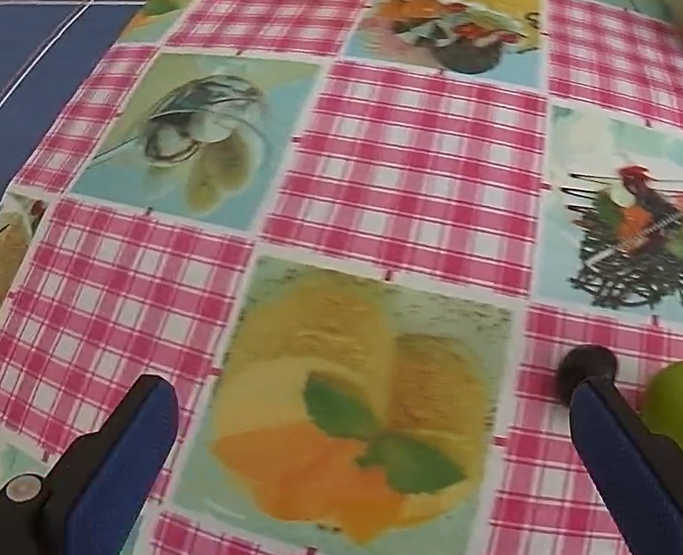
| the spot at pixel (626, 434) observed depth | 87 mm. |
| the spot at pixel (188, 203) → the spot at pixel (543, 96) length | 199 mm. |
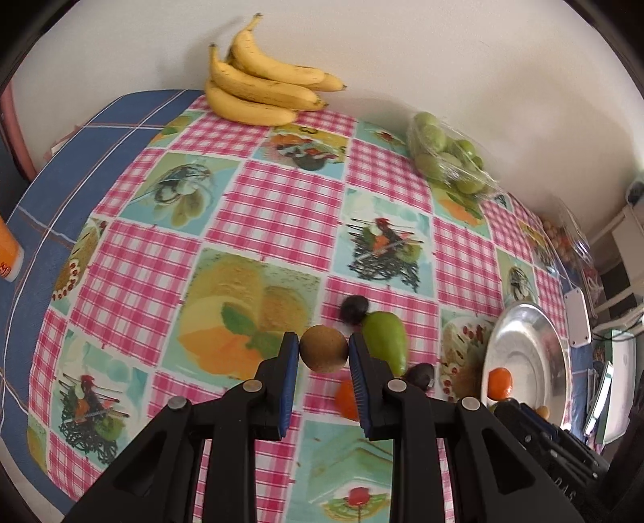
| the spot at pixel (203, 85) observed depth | 338 mm. |
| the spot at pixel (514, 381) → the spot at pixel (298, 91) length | 481 mm. |
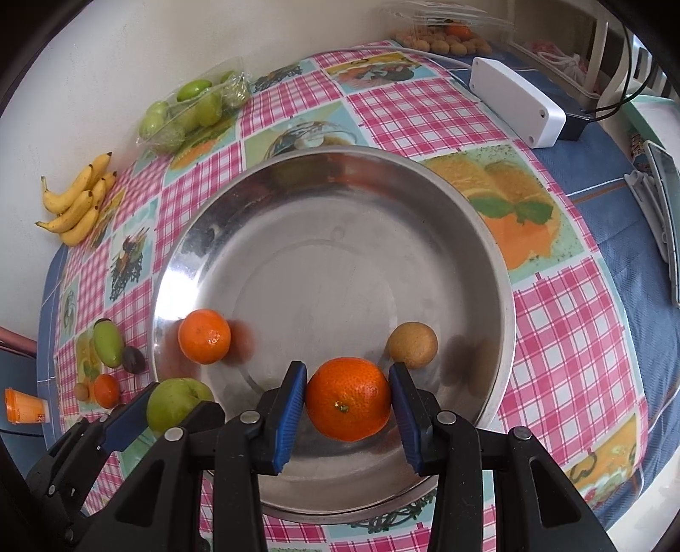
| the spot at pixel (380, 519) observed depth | 116 mm. |
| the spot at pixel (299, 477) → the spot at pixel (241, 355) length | 89 mm. |
